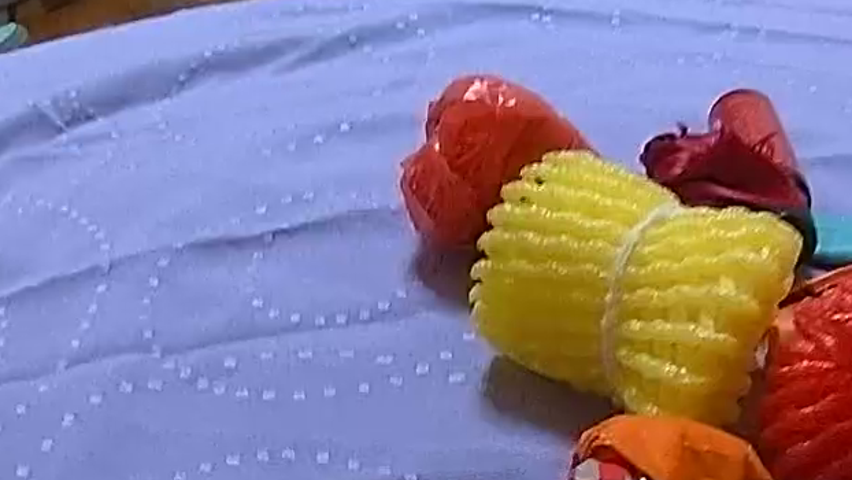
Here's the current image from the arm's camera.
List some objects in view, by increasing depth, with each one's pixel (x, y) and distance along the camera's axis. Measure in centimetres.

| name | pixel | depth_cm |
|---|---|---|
| yellow foam net bundle | [589, 274] | 17.3 |
| red foam net bundle | [481, 133] | 21.2 |

